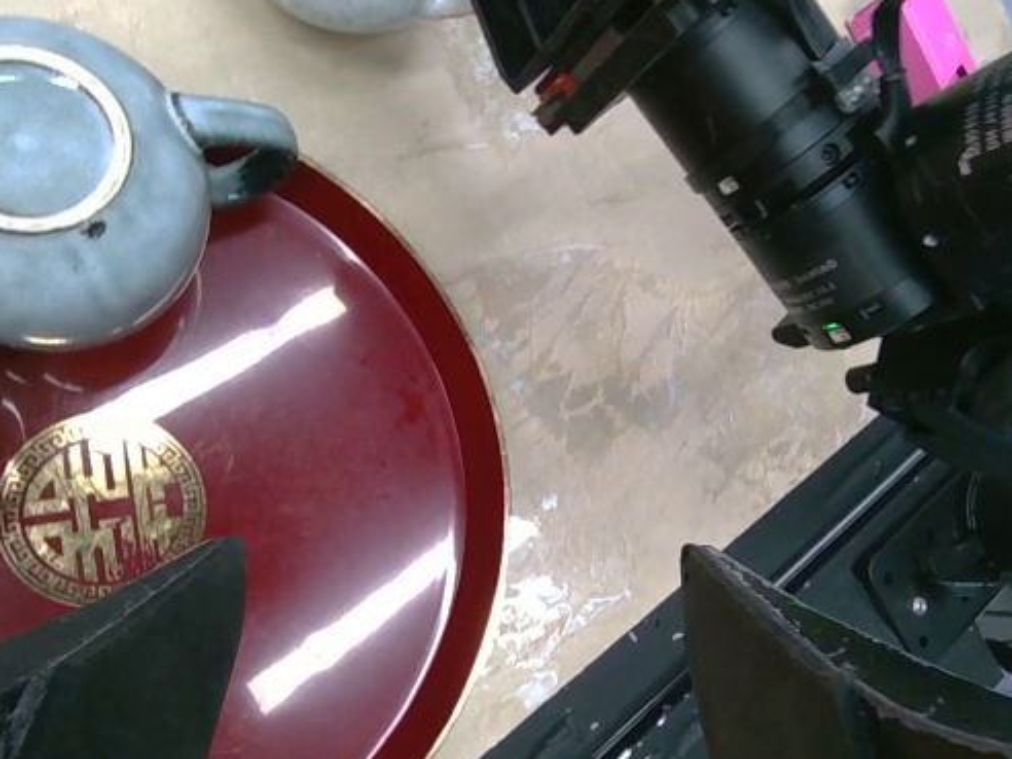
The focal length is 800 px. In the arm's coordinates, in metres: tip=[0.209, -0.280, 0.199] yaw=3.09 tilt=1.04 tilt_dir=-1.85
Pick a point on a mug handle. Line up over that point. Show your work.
Mug handle: at (214, 122)
Spot straight below the gripper: (312, 555)
Error right in the image ≈ -0.047 m
Error up in the image ≈ 0.134 m
Image right, in the arm's axes = (cos(yaw), sin(yaw)) = (cos(3.09), sin(3.09)) = (-0.999, 0.052)
Image up, in the arm's axes = (-sin(yaw), cos(yaw)) = (-0.052, -0.999)
Move = error right × image right + error up × image up = -0.047 × (-0.999, 0.052) + 0.134 × (-0.052, -0.999) = (0.040, -0.136) m
New position = tip + move = (0.209, -0.280) + (0.040, -0.136) = (0.249, -0.416) m
Distance to move = √(0.040² + (-0.136)²) = 0.142 m
Lined up to begin with (within 0.02 m)? 0.142 ≥ 0.02, so no
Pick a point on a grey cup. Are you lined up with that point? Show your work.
Grey cup: at (31, 186)
Spot straight below the gripper: (312, 555)
Error right in the image ≈ -0.093 m
Error up in the image ≈ 0.098 m
Image right, in the arm's axes = (cos(yaw), sin(yaw)) = (cos(3.09), sin(3.09)) = (-0.999, 0.052)
Image up, in the arm's axes = (-sin(yaw), cos(yaw)) = (-0.052, -0.999)
Move = error right × image right + error up × image up = -0.093 × (-0.999, 0.052) + 0.098 × (-0.052, -0.999) = (0.088, -0.103) m
New position = tip + move = (0.209, -0.280) + (0.088, -0.103) = (0.297, -0.383) m
Distance to move = √(0.088² + (-0.103)²) = 0.135 m
Lined up (within 0.02 m)? 0.135 ≥ 0.02, so no
